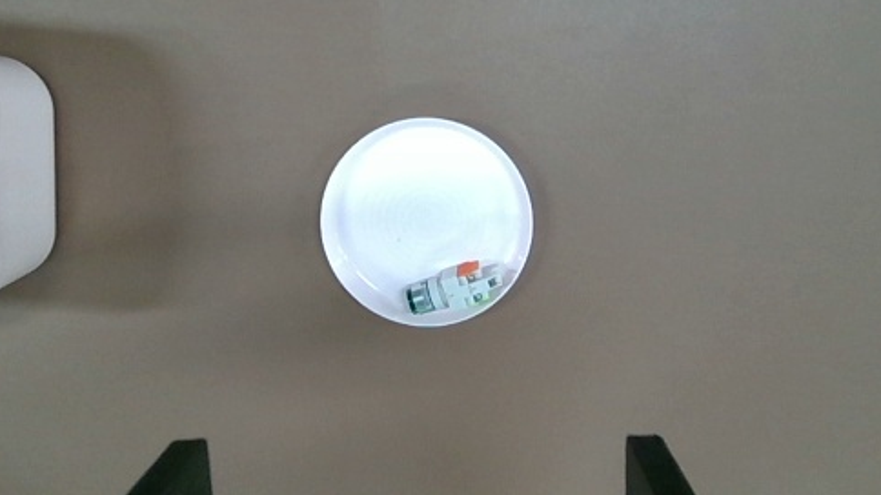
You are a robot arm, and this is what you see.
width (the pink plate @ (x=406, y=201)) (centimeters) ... 18
